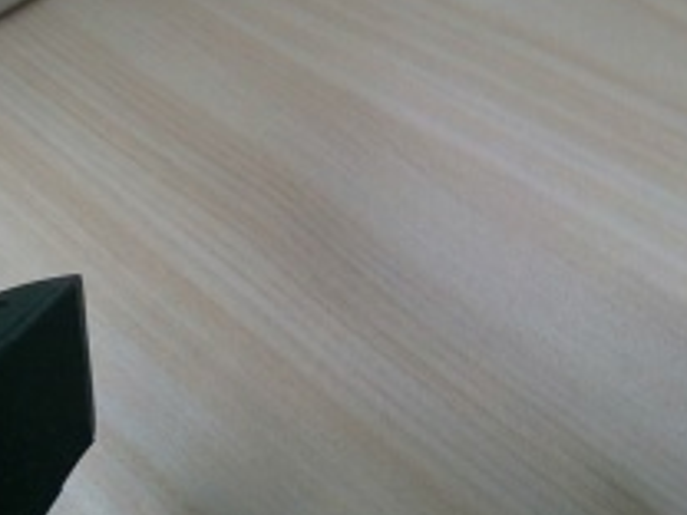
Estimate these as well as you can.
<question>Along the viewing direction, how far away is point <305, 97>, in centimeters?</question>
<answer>About 15 cm</answer>
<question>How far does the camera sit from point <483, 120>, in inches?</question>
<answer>About 6 in</answer>
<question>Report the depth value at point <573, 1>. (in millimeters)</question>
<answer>About 164 mm</answer>
